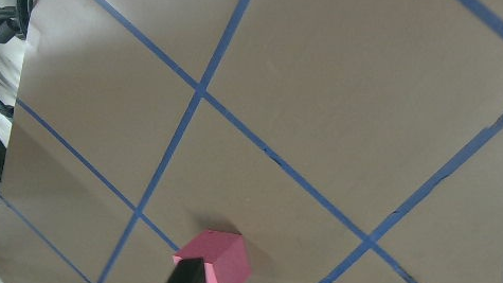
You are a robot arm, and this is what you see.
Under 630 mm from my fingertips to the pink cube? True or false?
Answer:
true
